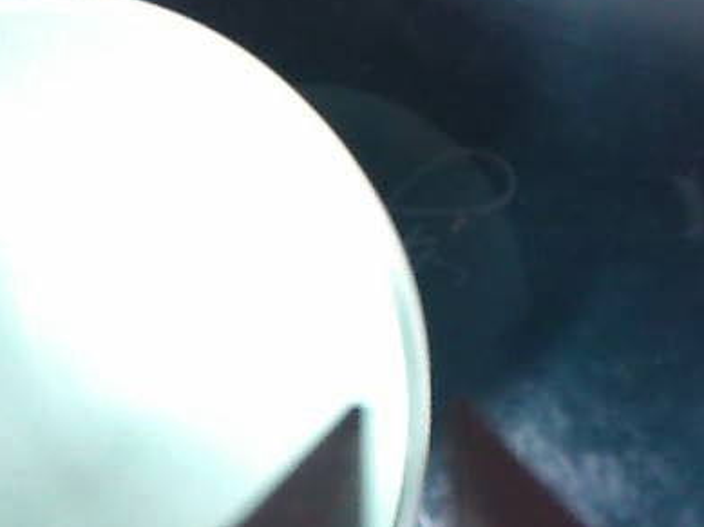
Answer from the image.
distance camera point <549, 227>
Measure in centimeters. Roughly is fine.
Approx. 15 centimeters.

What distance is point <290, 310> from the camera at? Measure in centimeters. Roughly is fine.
Approx. 15 centimeters.

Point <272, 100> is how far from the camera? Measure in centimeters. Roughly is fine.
Approx. 11 centimeters.

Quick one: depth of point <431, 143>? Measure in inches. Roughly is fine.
Approx. 6 inches.

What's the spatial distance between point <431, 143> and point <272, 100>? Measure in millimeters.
Approx. 61 millimeters.

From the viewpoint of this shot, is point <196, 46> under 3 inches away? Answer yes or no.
No.

